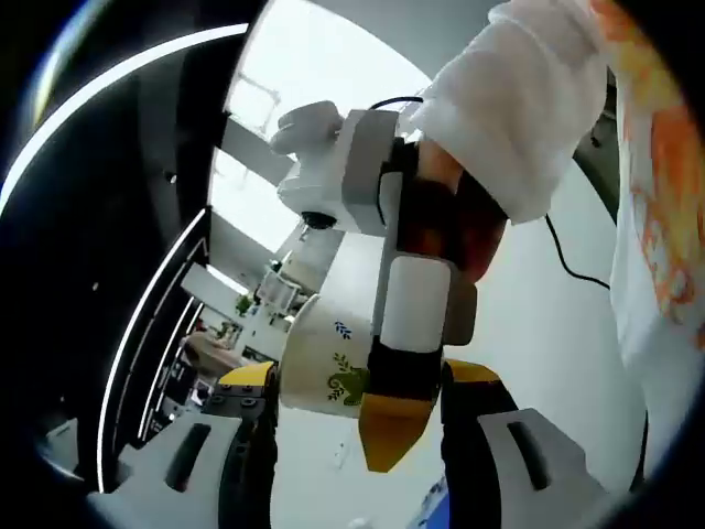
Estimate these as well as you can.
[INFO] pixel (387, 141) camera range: 100mm
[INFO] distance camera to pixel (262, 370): 98mm
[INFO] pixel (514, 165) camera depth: 76mm
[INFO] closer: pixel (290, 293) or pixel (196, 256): Pixel (290, 293)
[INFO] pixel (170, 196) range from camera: 2564mm
